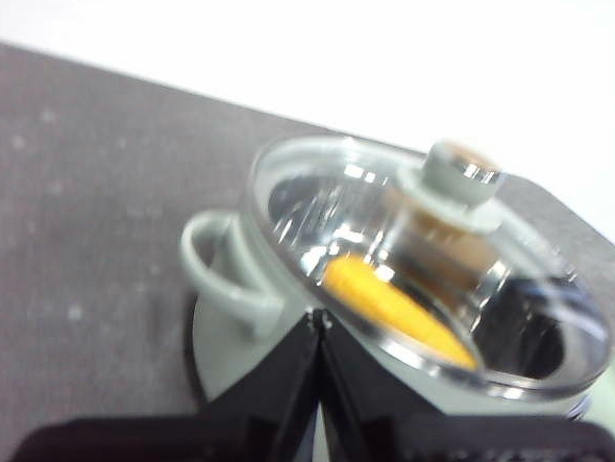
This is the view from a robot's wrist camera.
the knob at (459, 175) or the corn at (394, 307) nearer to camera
Checking the knob at (459, 175) against the corn at (394, 307), the one with less depth is the knob.
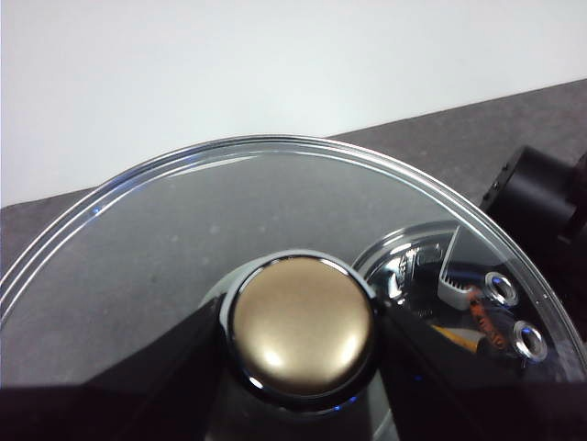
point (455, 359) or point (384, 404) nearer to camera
Checking point (455, 359) against point (384, 404), the one with less depth is point (455, 359).
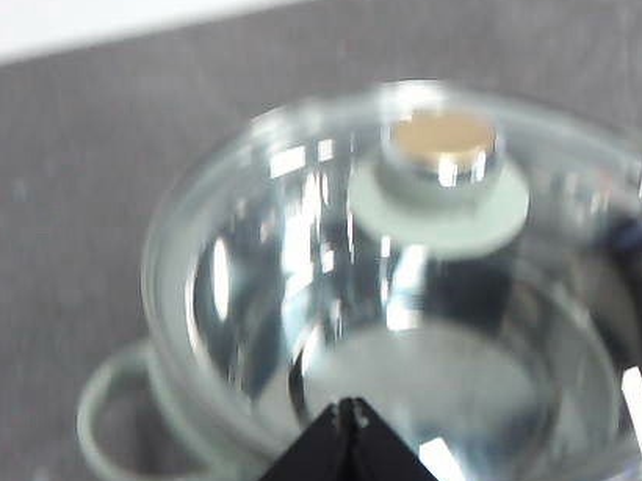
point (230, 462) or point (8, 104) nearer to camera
Checking point (230, 462) against point (8, 104), the one with less depth is point (230, 462).
